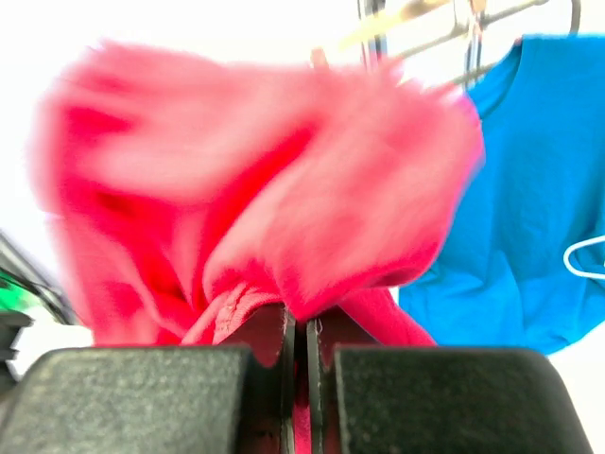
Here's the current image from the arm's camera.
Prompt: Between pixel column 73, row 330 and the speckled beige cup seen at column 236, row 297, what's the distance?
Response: not in frame

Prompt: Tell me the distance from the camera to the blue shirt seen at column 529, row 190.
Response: 0.539m

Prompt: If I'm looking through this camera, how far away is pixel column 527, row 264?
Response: 0.616m

